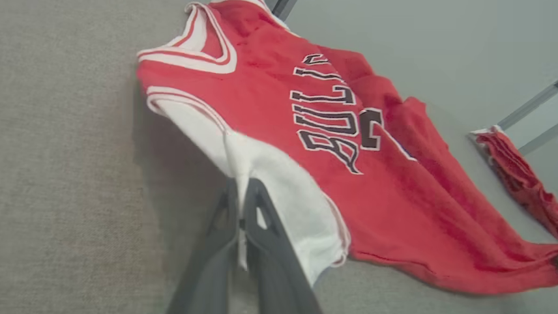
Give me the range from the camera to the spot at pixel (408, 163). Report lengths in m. I'd estimate 0.304 m.
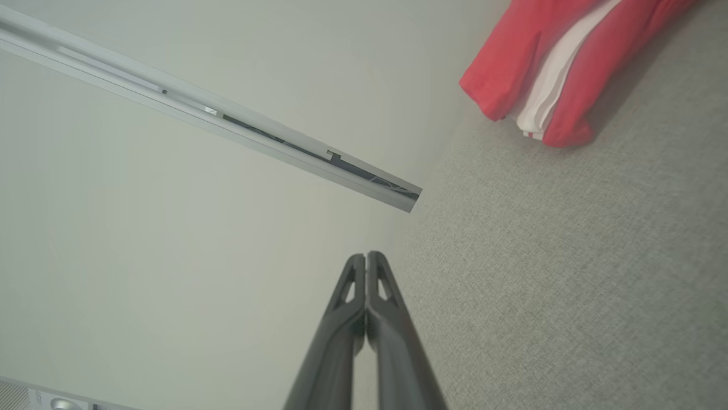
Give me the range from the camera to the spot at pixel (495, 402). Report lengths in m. I'd estimate 0.178 m.
